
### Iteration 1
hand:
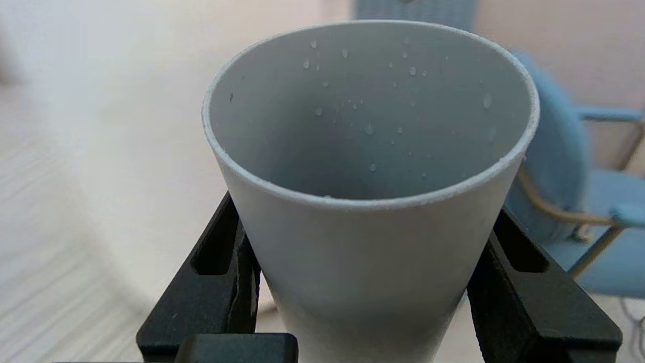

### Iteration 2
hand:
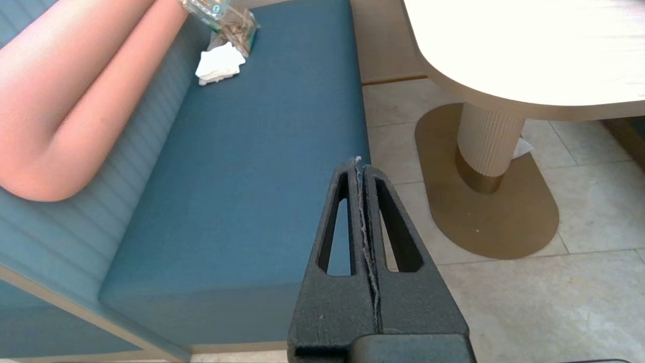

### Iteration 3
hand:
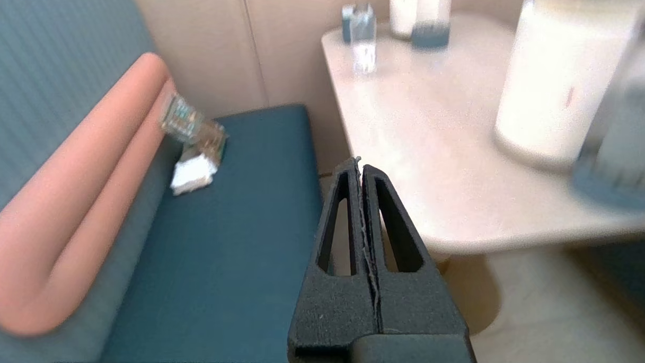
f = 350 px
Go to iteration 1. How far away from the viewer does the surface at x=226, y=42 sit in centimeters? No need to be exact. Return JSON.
{"answer_cm": 18}
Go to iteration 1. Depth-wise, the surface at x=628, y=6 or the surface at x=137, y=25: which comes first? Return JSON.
{"answer": "surface at x=137, y=25"}
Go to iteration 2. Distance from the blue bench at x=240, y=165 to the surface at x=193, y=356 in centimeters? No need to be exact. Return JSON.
{"answer_cm": 57}
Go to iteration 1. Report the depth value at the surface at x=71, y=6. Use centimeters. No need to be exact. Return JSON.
{"answer_cm": 18}
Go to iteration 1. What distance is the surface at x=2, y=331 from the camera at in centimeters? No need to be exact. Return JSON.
{"answer_cm": 28}
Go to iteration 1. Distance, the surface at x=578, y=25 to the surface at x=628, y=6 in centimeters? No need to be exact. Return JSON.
{"answer_cm": 12}
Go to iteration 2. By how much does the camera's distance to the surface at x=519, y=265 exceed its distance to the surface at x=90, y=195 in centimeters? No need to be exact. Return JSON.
{"answer_cm": 34}
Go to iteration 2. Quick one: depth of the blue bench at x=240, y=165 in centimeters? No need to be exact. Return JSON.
{"answer_cm": 79}
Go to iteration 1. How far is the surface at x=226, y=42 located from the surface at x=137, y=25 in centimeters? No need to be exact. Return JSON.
{"answer_cm": 4}
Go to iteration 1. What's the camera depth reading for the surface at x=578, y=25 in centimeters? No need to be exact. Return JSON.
{"answer_cm": 106}
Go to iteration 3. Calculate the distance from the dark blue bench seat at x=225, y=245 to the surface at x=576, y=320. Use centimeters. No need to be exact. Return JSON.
{"answer_cm": 119}
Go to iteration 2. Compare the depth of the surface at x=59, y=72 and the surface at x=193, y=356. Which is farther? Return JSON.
{"answer": "surface at x=193, y=356"}
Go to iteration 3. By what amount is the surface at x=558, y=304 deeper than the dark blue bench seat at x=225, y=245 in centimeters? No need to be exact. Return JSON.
{"answer_cm": 25}
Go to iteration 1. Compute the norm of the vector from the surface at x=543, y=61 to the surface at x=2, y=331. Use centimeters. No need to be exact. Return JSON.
{"answer_cm": 140}
